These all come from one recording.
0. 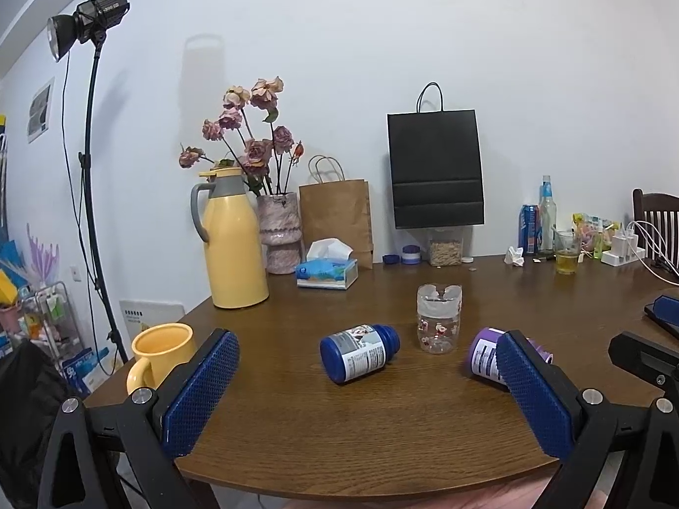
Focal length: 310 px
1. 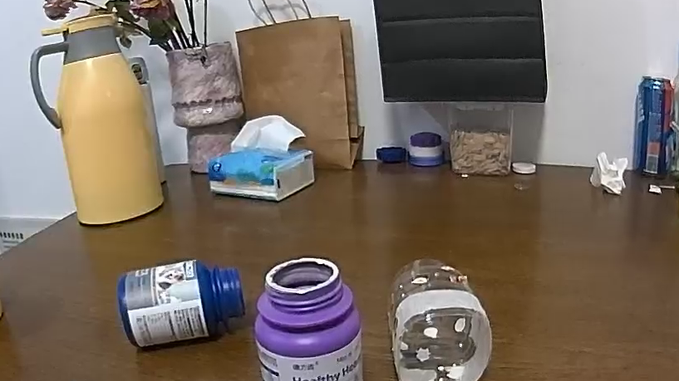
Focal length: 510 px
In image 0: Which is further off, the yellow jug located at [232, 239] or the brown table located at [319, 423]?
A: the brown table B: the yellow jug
B: the yellow jug
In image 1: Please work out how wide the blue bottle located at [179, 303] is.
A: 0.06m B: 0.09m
A: 0.06m
